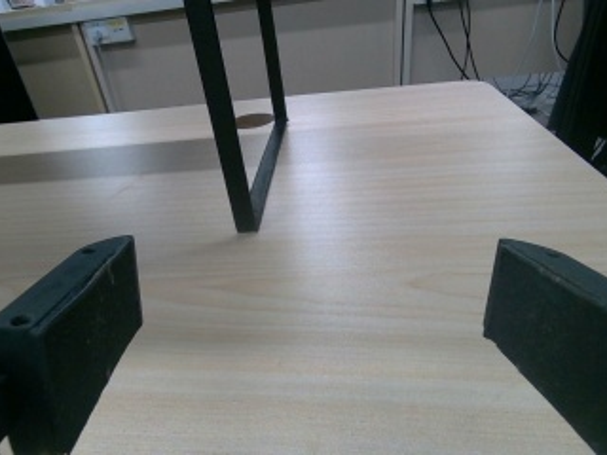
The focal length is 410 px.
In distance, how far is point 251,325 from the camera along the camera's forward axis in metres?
0.157

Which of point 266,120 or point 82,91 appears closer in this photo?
point 266,120

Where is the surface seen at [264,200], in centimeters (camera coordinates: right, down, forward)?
(-2.3, -1.6, 23.7)

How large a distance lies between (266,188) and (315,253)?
0.072m

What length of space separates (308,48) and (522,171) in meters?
1.267

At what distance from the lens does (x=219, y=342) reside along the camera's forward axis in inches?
5.93

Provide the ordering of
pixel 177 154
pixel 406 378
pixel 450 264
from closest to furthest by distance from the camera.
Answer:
pixel 406 378, pixel 450 264, pixel 177 154

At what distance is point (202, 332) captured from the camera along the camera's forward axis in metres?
0.155

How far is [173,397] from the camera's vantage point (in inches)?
5.19

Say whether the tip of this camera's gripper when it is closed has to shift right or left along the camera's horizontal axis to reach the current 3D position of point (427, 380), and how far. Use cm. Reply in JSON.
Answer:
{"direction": "right", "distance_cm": 3.8}

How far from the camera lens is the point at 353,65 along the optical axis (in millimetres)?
1390

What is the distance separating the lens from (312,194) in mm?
241

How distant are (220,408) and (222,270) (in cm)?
7.1

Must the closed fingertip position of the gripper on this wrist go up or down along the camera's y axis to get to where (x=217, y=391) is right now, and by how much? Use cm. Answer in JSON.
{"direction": "down", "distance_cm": 4.7}

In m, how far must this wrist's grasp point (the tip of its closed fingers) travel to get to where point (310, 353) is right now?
0.048

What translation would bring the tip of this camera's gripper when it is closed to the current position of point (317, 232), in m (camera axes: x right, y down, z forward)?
(0.007, -0.004, 0.094)

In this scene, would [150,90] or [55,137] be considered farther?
[150,90]

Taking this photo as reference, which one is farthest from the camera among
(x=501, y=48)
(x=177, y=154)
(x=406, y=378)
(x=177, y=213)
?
(x=501, y=48)

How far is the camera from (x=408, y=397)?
0.127 metres

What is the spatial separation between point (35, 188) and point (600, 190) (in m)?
0.353

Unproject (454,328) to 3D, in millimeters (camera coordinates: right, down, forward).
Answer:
(52, 36, 149)

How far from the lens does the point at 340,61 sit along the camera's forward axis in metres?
1.386

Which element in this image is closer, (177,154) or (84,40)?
(177,154)

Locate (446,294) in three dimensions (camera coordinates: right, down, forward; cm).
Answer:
(5.5, 2.6, 16.4)

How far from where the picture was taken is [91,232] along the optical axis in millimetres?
227

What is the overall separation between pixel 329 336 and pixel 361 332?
0.038ft

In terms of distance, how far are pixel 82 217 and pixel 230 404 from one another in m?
0.173
